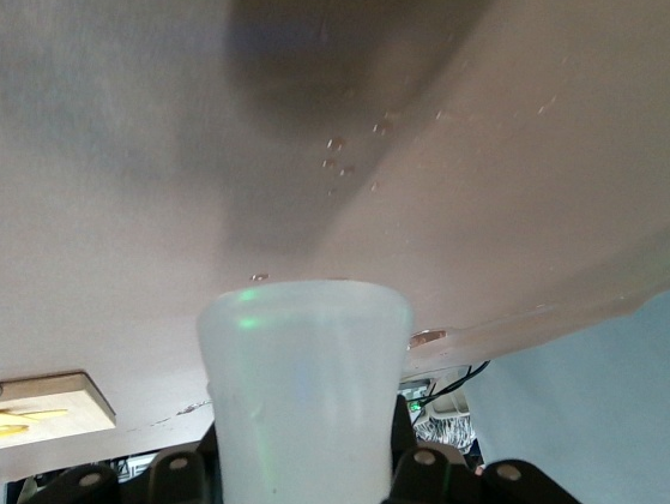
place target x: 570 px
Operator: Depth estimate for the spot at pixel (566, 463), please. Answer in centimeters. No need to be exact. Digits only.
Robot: 163
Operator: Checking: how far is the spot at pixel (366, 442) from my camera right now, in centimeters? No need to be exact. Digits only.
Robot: 12
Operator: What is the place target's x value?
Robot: The place target's x value is 570 px.
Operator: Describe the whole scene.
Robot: A frosted, whitish cup-like object sits between black gripper parts at the bottom of the view. Behind it is a broad pale surface with droplets and a dark shadow. A light wooden piece with something yellow on it is at the left, and dark cables and a bluish surface are at the right.
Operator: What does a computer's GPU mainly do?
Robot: It processes graphics and parallel computations
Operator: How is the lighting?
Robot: Dim and uneven, with shadows
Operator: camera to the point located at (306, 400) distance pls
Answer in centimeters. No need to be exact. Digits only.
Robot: 12
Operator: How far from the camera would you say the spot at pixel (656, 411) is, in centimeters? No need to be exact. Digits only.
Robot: 133
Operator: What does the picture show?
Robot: A translucent whitish cup-like object is held between black gripper fingers in front of a pale surface with water droplets on it.
